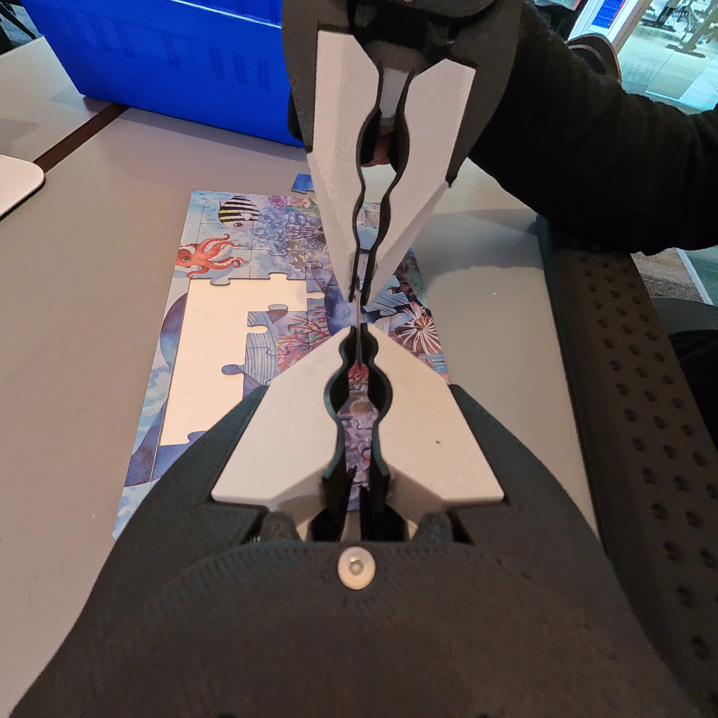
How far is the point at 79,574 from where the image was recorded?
151 millimetres

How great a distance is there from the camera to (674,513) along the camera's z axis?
0.190 meters

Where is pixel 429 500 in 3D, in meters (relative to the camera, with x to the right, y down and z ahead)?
(0.015, 0.030, 0.064)

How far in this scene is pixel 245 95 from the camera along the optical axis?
0.324 meters

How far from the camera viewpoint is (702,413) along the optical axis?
0.789ft

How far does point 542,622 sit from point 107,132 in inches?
19.66

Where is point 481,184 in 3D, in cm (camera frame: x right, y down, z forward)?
(15.8, -22.6, 38.9)

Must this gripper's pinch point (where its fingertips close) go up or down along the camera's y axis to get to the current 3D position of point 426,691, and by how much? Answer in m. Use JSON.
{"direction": "down", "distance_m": 0.057}

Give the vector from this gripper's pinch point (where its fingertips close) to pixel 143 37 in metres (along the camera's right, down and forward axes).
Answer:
(-0.210, -0.297, 0.141)

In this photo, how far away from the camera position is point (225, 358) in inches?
8.65

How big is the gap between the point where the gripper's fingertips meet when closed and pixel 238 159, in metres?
0.310

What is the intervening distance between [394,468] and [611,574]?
0.041 meters

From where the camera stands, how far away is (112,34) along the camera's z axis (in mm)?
294

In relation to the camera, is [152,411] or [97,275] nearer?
[152,411]

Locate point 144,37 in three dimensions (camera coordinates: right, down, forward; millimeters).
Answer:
(-209, -313, 293)

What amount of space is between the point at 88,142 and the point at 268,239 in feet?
0.752

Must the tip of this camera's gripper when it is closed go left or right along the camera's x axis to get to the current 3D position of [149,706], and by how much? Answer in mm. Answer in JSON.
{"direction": "left", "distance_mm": 26}

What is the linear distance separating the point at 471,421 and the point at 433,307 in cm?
20.6

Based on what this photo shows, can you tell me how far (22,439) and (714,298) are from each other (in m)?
2.548

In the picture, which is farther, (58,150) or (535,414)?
(58,150)

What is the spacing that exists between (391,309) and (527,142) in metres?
0.171

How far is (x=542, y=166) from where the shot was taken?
0.842 feet

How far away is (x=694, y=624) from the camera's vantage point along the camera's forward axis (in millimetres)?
162

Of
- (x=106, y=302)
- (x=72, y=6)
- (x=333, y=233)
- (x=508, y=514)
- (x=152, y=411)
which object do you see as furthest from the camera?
(x=72, y=6)

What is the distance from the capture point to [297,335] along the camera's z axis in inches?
9.36

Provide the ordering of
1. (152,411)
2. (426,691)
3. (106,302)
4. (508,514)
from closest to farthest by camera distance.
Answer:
1. (426,691)
2. (508,514)
3. (152,411)
4. (106,302)

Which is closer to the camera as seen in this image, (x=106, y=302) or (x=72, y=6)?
(x=106, y=302)
